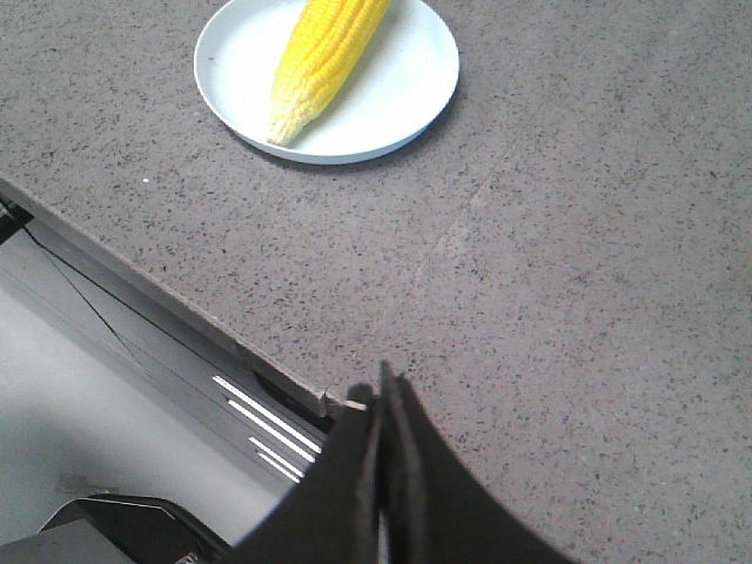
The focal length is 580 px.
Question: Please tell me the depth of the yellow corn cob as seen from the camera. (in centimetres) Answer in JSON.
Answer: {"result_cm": 37.7}

